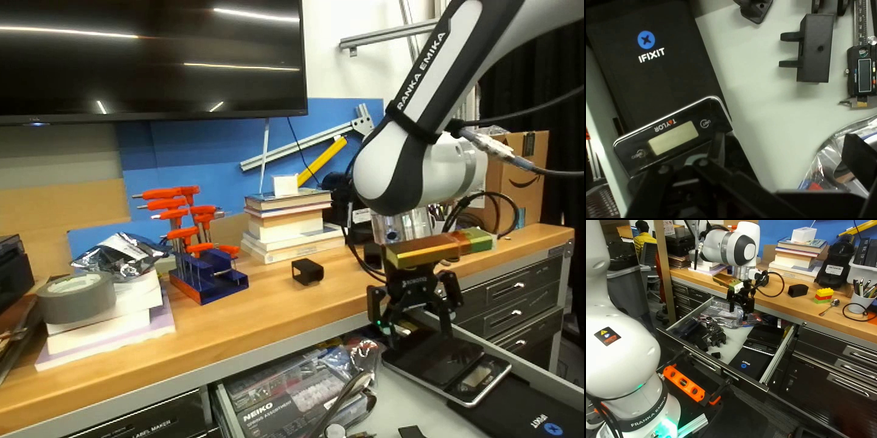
Compute the depth of the block at pixel x=816, y=50 in camera coordinates. No need to be exact. Write numbers in words.
Answer:
twenty-five centimetres
How far is the spot at x=796, y=46 away from the block at pixel x=816, y=50? No need to be exact. Write numbers in words.
Answer:
four centimetres
how far between the spot at x=715, y=147 and the spot at x=612, y=167
No need to be exact. Write numbers in words.
Answer:
twenty centimetres
Which one's further back, the spot at x=715, y=147 or the spot at x=796, y=46?
Answer:
the spot at x=796, y=46
Say how far the spot at x=701, y=79 is from the spot at x=679, y=190. No need to be exact. Write numbers in words.
Answer:
nineteen centimetres
